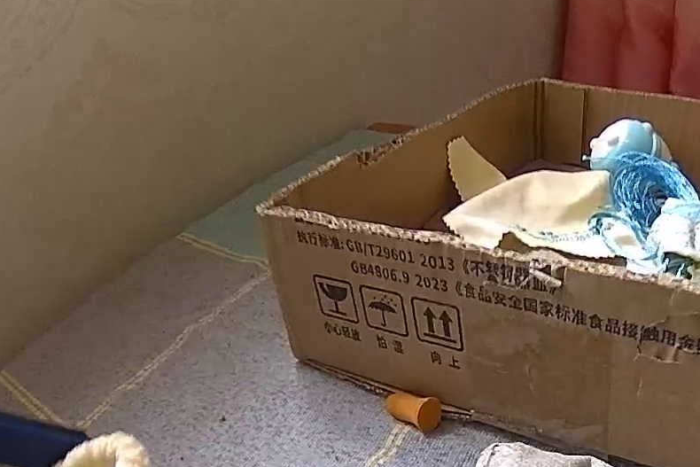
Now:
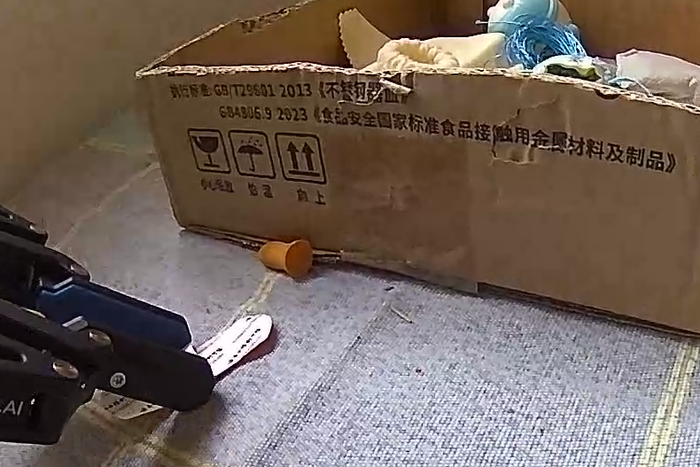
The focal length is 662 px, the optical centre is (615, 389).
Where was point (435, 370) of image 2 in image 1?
out of view
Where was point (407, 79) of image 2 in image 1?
[557, 272]
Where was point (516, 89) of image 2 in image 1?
[667, 298]
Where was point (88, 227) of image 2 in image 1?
[195, 341]
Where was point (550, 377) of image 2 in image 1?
out of view
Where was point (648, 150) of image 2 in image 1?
out of view
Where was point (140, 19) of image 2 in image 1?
[233, 112]
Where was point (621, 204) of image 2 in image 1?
out of view
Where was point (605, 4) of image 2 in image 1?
out of view
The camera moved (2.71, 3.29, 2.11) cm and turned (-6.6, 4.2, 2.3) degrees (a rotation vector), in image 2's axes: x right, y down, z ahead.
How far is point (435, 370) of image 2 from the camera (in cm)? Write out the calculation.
In image 1: out of view, so can't triangulate
Estimated depth ≈ 20.0 cm
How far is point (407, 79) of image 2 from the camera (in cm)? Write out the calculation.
In image 1: (557, 272)
Lens distortion: too large to triangulate
Estimated depth ≈ 17.0 cm
